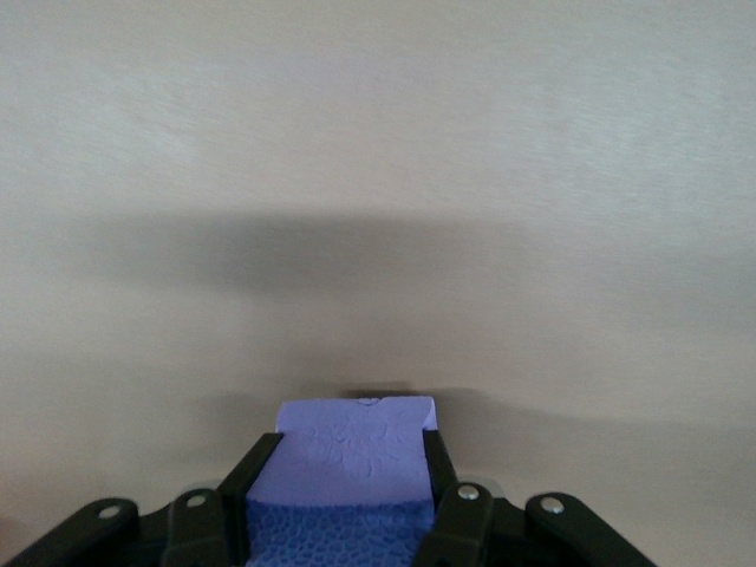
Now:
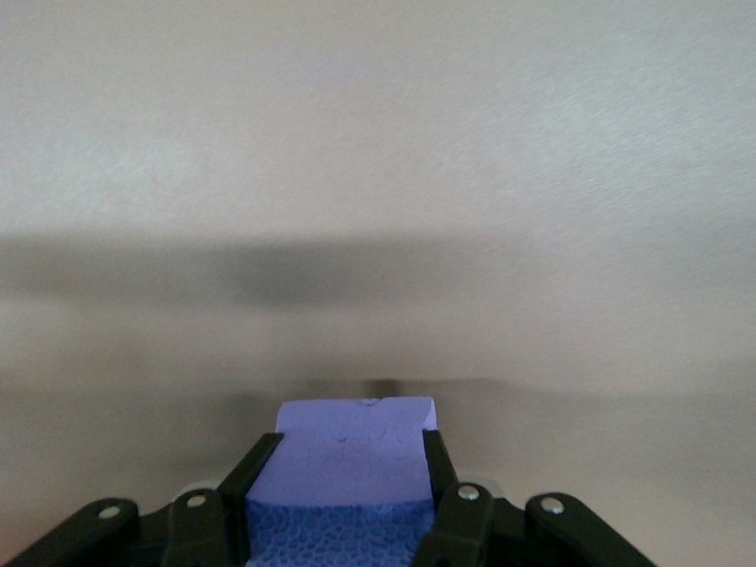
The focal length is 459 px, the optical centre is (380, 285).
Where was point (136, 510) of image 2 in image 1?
on the gripper
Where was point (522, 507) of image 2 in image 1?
on the gripper
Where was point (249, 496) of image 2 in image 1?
on the gripper
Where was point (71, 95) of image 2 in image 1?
out of view
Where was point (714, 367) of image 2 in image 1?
out of view
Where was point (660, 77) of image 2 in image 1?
out of view
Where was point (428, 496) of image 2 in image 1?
on the gripper
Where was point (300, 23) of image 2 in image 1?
out of view
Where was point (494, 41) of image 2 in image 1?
out of view
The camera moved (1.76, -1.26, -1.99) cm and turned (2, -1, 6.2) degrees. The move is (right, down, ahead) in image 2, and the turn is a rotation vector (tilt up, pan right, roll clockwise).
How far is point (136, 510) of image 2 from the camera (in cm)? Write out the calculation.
Same point in image 1: it moves with the camera, so can't triangulate
Estimated depth ≈ 10.8 cm
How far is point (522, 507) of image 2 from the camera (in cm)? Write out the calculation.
Same point in image 1: it moves with the camera, so can't triangulate
Estimated depth ≈ 20.4 cm
